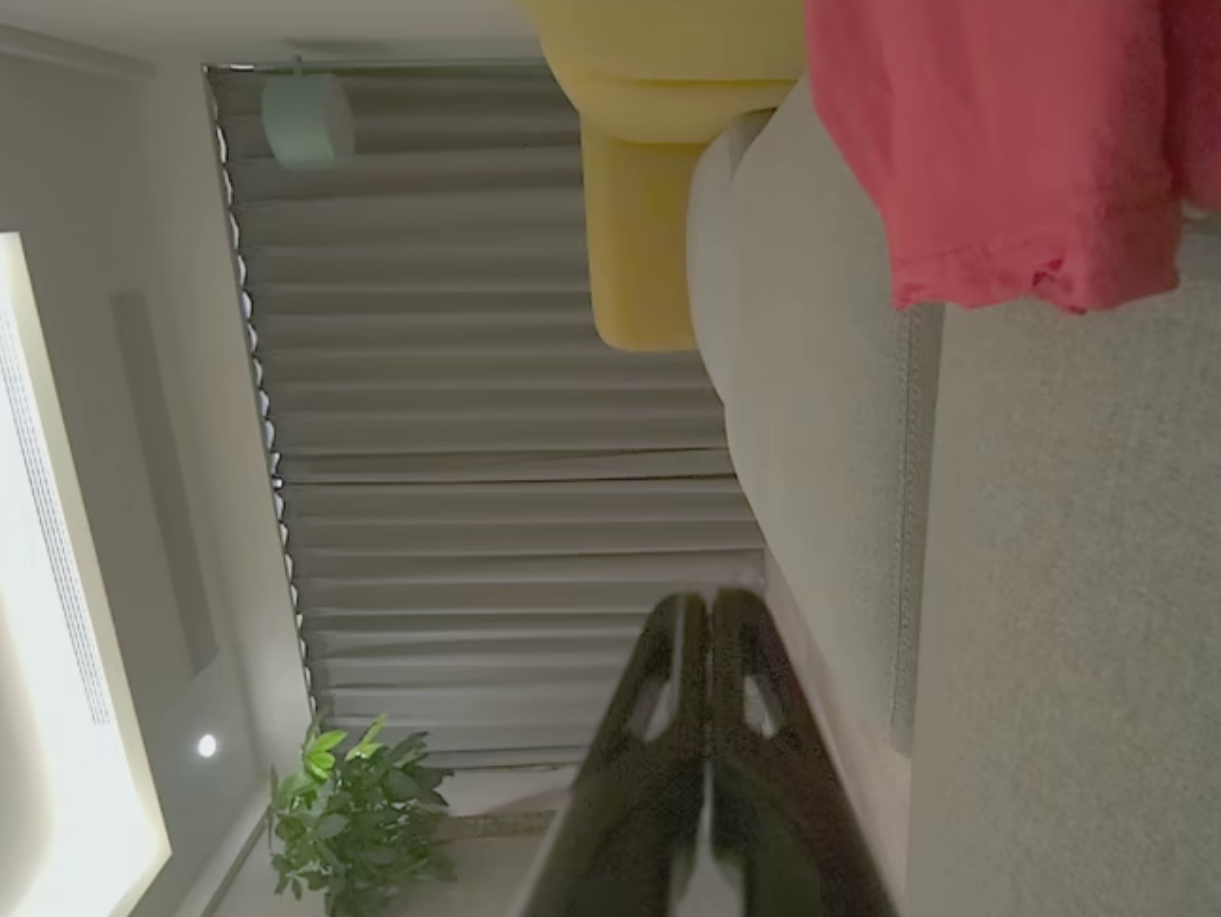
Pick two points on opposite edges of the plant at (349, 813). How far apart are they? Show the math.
True span: about 62.5 cm
Edge pixels: (304, 754), (406, 886)
Span in pixels = sqrt((406 - 304)^2 + (886 - 754)^2) = 167 px
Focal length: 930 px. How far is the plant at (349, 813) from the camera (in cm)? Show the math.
Depth = focal length * true span / span in pixels = 930 * 62.5 / 167 = 348.1 cm
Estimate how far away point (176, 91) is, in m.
3.18
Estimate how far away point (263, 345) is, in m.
3.55
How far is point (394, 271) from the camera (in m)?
3.47
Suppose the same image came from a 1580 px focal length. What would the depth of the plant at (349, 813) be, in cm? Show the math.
Depth = focal length * true span / span in pixels = 1580 * 62.5 / 167 = 591.3 cm
